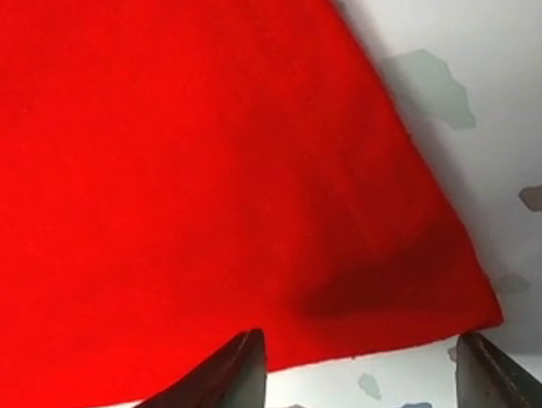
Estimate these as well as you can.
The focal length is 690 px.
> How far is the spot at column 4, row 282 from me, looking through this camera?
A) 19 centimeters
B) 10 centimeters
A
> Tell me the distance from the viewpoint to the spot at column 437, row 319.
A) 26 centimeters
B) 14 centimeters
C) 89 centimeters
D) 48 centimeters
B
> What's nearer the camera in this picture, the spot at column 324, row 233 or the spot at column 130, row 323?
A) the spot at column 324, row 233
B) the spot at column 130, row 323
A
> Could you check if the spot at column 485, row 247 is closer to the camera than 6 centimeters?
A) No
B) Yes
A
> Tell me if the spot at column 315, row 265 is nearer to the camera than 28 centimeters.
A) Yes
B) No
A
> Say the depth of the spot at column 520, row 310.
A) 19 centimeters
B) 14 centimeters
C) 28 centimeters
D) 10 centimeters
B
